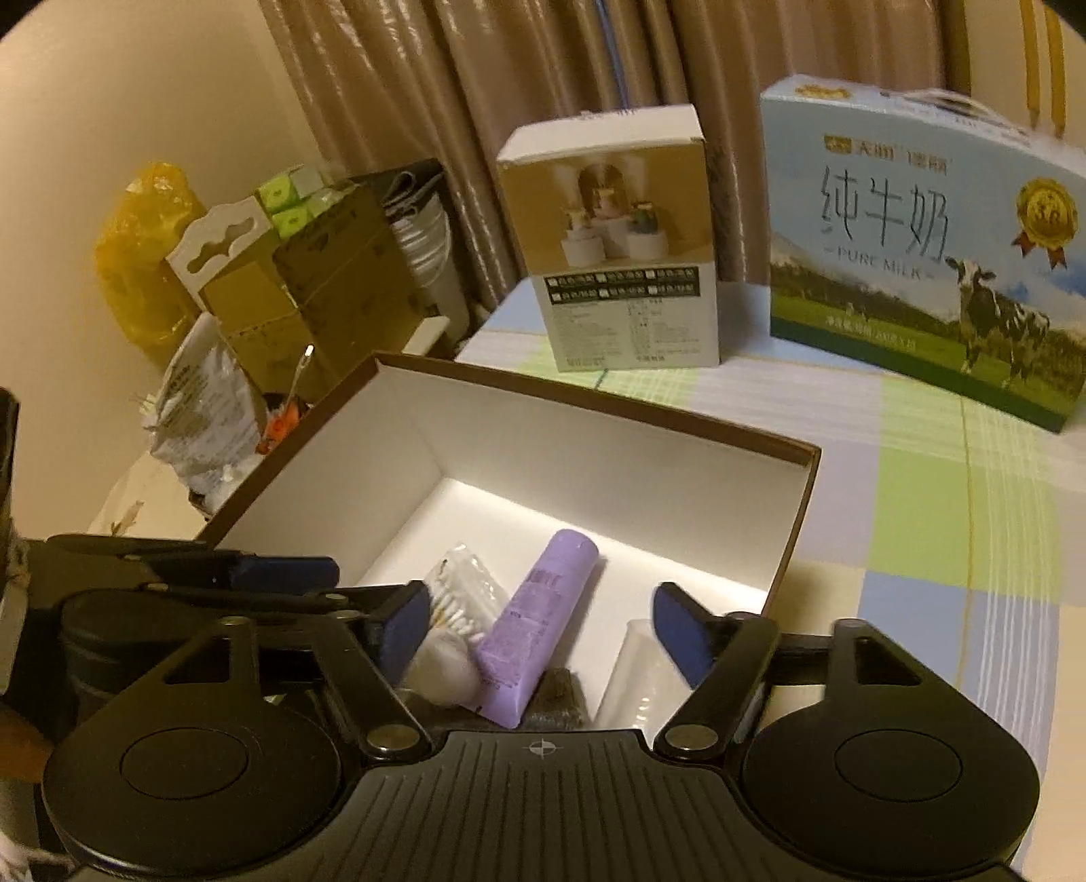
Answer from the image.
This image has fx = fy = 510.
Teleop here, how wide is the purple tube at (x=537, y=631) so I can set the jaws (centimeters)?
3.3 cm
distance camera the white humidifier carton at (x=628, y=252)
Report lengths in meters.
0.313 m
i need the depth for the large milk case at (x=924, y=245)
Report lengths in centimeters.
23.7 cm
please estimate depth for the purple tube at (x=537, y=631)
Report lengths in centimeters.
24.2 cm
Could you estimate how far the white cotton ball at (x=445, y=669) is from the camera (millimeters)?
220 mm
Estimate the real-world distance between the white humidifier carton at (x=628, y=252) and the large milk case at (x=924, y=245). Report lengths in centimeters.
20.6 cm
